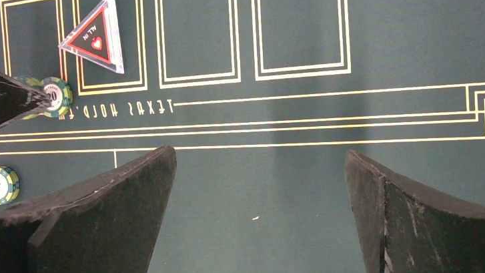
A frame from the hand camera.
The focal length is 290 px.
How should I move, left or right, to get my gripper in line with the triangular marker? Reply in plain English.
For alignment with the triangular marker, the direction of travel is left.
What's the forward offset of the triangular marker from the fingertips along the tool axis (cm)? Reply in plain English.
Looking down the gripper's axis, the fingertips are behind the triangular marker by 14.3 centimeters.
